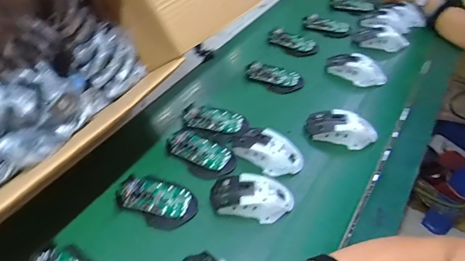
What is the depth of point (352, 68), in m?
0.678
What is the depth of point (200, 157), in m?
0.545
